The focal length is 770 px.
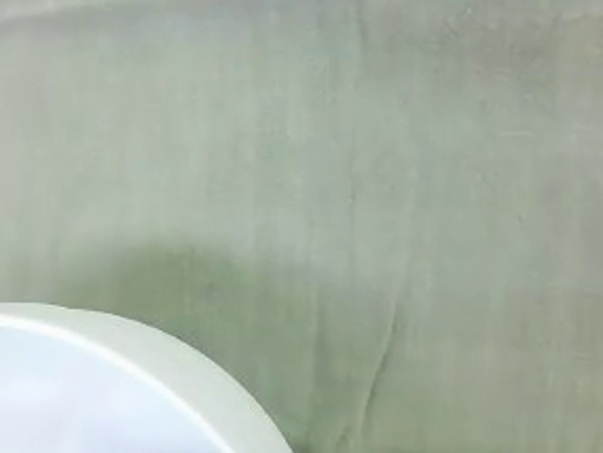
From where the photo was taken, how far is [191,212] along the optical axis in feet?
0.609

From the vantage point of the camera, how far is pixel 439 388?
0.177 m

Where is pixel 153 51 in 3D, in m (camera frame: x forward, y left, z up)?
(0.183, 0.036, 0.043)

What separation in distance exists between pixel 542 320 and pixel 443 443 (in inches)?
1.51

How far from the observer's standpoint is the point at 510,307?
17.2 centimetres

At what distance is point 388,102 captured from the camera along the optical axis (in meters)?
0.173

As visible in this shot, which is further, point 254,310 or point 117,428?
point 254,310

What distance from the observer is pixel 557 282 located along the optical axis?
0.169 meters

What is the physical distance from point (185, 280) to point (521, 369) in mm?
84

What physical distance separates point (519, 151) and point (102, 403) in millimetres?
105

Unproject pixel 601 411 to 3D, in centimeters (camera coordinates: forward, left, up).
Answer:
(17.0, -7.2, -4.3)

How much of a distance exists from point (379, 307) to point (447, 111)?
48 millimetres

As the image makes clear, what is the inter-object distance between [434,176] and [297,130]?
33 mm

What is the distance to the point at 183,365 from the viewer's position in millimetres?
130

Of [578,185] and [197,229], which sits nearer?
[578,185]

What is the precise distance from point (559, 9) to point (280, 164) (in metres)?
0.072

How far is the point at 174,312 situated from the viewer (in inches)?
7.40

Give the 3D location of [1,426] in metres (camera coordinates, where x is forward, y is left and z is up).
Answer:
(0.155, 0.066, -0.042)

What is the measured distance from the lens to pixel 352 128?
6.90 inches

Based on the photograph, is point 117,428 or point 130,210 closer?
point 117,428

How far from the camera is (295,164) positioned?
179mm
